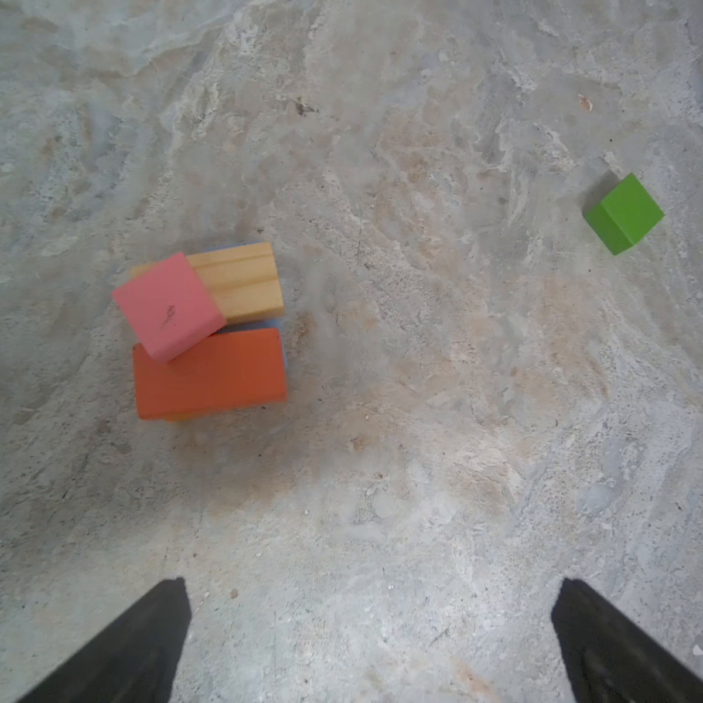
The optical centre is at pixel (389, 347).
(1) Locate the wood block tower relative to the gripper fingertips. Express the answer as x, y, z in cm on the camera axes x right, y down, z forward.
Solution: (-7.0, -6.4, 7.4)
